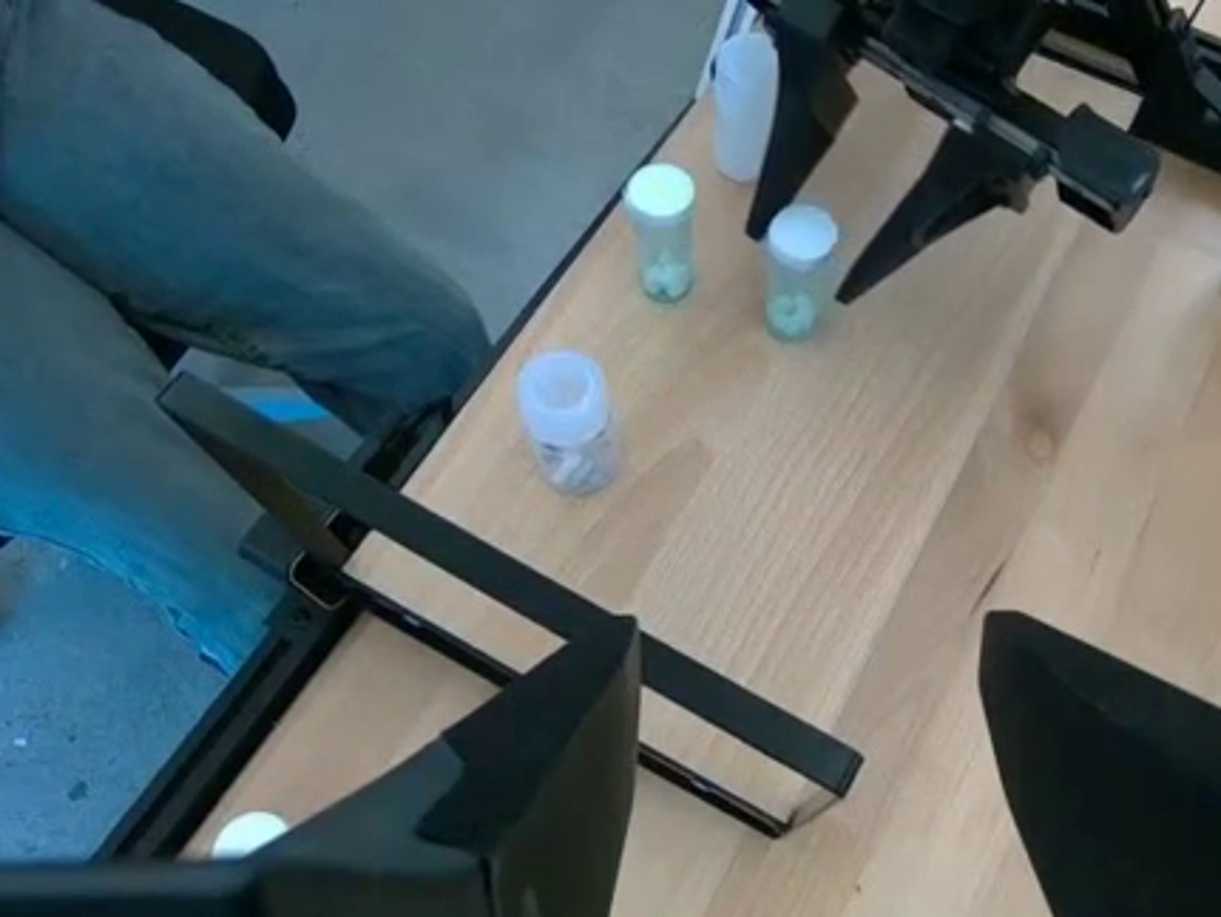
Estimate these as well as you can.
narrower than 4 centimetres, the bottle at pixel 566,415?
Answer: Yes
